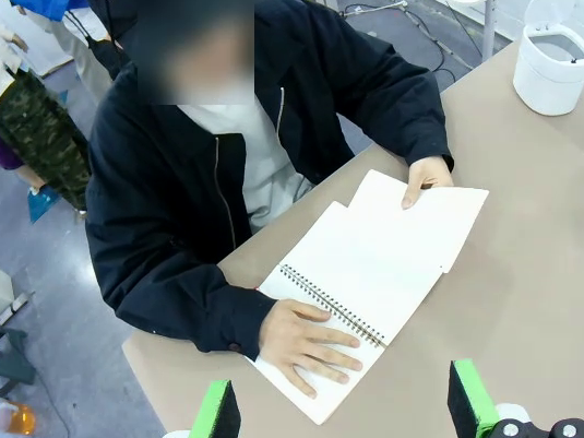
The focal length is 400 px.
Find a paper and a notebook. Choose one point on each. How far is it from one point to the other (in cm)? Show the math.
Paper: at (429, 215), depth ≈ 53.6 cm
Notebook: at (340, 294), depth ≈ 57.7 cm
Offset in the image plane ≈ 16.7 cm
Depth offset = 57.7 − 53.6 = 4.1 cm
Distance = √(offset in the image plane² + depth offset²) = √(16.7² + 4.1²) = 17.2 cm
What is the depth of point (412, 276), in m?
0.566
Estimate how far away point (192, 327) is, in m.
0.549
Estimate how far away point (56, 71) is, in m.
2.742
